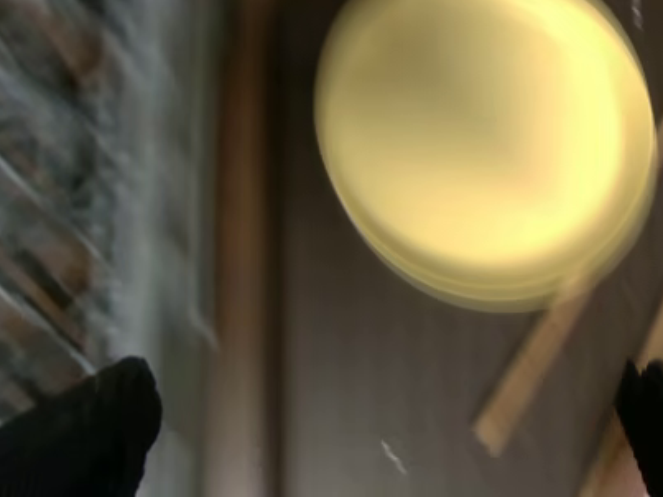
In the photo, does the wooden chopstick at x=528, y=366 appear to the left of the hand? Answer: Nope.
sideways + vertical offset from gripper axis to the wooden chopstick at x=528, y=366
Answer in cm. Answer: Right 7.6 centimeters, down 13.5 centimeters.
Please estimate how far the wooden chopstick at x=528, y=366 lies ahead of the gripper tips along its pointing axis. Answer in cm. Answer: ~15.0 centimeters.
